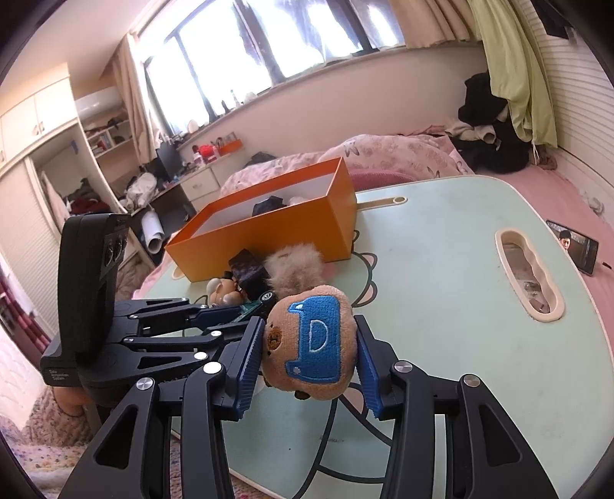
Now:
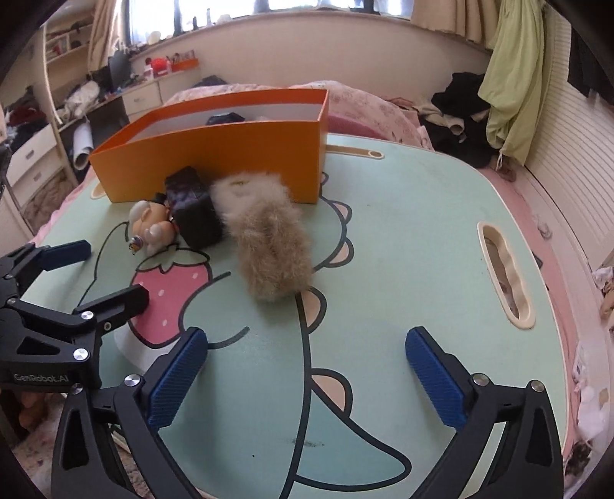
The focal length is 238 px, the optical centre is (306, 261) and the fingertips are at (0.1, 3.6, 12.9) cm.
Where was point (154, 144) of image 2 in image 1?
[216, 237]
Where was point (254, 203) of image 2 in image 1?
[287, 268]
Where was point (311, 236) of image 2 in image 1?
[337, 285]
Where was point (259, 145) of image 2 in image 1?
[292, 225]
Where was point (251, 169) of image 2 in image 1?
[292, 243]
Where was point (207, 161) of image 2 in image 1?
[258, 242]
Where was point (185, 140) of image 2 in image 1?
[237, 230]
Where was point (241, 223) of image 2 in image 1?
[279, 283]
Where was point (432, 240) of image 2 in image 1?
[448, 264]
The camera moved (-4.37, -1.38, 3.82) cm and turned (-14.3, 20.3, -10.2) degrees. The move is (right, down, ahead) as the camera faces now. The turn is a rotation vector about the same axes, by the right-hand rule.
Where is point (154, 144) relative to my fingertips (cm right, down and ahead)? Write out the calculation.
In image 1: (216, 237)
Lens distortion: too large to triangulate
Depth by eye ≈ 14.7 cm
Right of the camera ≈ -12.4 cm
Down from the camera ≈ -9.6 cm
Offset = (right, down, depth) - fingertips = (-12.4, -9.6, 14.7) - (0.1, 3.6, 12.9) = (-12.5, -13.2, 1.8) cm
Is that point where the fingertips would close? no
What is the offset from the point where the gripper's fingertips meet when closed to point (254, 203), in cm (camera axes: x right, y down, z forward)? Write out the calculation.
In image 1: (287, 268)
Lens distortion: small
Without the rotation = (287, 268) rotated by (14.3, -20.3, 10.2) degrees = (199, 193)
Disparity in x = 199 - 254 = -55 px
Pixels from centre = 199 - 306 = -107 px
Depth = (focal length · move right - pixels from centre · move ahead) / disparity = (238 · (-4.37) - (-107) · 3.82) / (-55) = (-1040.06 - (-408.74)) / (-55) = -631.32 / (-55) = 11.5 cm
Right of the camera = (x - centre x) · depth / focal length = (254 - 306) · 11.5 / 238 = -2.5 cm
Down from the camera = (y - centre y) · depth / focal length = (203 - 261) · 11.5 / 238 = -2.8 cm
Offset = (right, down, depth) - fingertips = (-2.5, -2.8, 11.5) - (0.1, 3.6, 12.9) = (-2.6, -6.4, -1.4) cm
Is that point where the fingertips would close? no
